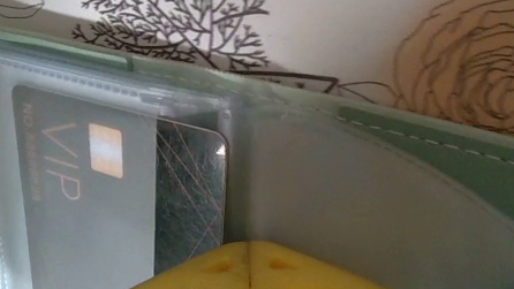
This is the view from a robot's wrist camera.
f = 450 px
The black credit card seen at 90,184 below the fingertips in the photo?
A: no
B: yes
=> A
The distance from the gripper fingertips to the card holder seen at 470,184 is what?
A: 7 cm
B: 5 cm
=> B
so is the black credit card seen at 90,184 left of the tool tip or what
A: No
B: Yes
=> B
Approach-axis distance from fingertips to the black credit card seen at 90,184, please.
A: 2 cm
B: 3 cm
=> A
